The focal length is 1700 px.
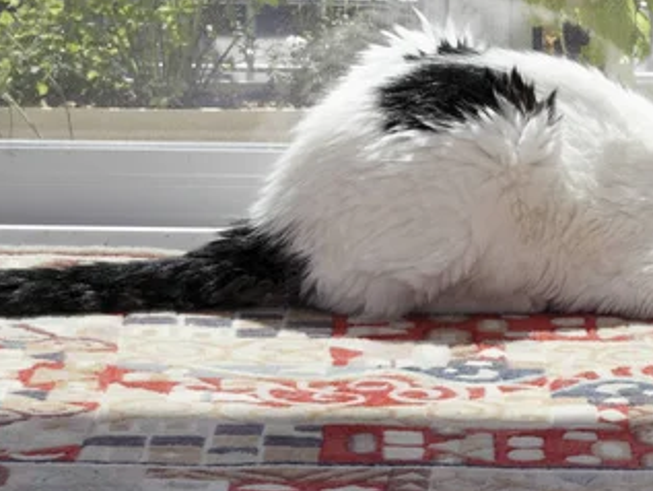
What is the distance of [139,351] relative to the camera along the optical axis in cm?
254

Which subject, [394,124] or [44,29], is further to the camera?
[44,29]

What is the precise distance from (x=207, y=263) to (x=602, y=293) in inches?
26.0

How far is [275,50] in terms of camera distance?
137 inches

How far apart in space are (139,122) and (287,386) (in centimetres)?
133

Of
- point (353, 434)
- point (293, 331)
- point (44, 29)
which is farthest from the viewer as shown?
point (44, 29)

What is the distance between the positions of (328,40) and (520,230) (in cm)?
85

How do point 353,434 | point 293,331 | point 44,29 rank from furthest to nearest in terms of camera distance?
point 44,29
point 293,331
point 353,434

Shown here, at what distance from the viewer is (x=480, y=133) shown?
9.00 ft

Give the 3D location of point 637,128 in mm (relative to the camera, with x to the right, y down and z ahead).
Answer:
(531, -199, 2881)

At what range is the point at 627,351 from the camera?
2.54m

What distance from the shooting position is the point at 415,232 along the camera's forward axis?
8.92 feet

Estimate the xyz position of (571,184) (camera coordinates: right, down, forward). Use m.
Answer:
(0.40, -0.10, 2.79)

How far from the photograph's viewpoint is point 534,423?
2.12 meters

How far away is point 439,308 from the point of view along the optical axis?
2871mm

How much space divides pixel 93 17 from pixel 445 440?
173cm

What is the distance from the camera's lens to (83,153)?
3536mm

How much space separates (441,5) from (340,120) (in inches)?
29.1

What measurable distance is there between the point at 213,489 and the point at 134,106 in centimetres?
178

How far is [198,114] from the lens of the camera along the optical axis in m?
3.53

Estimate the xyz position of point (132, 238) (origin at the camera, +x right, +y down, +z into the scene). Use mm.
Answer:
(-393, -14, 3497)

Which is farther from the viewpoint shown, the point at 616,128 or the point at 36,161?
the point at 36,161

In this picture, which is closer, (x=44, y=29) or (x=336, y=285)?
(x=336, y=285)
